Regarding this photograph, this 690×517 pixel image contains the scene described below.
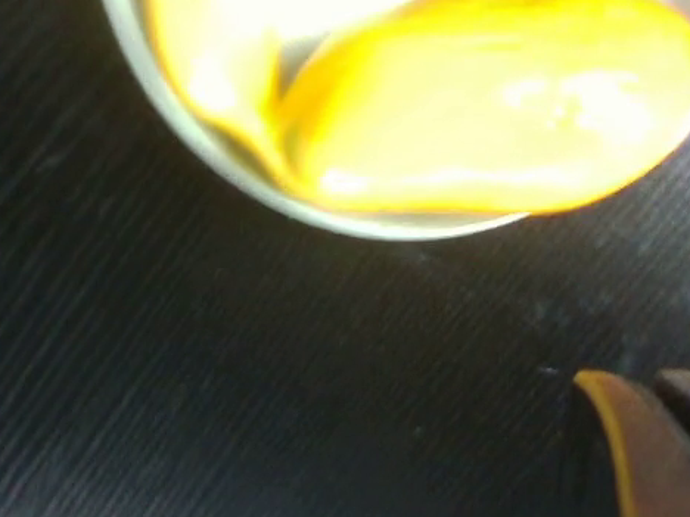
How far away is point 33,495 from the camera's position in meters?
0.275

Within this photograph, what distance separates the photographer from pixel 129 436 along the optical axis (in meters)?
0.277

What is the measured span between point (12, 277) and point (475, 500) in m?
0.171

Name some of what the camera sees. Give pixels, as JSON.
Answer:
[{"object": "fruit", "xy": [500, 100]}, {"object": "curved yellow strip", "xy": [198, 18]}]

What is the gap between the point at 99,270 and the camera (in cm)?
26.2

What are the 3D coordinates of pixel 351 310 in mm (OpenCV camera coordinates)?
(2, 16, 282)

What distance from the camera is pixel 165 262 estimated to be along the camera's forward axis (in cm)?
26.6

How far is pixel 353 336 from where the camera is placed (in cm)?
28.6

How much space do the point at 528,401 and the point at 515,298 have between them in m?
0.039

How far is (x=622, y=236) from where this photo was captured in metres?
0.309

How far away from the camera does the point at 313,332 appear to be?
0.281m

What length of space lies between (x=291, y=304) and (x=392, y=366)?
0.041 m

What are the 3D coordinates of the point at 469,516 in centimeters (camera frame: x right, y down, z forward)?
(4.3, 9.0, 31.3)

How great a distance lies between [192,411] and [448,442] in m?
0.089

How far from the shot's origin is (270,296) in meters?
0.275
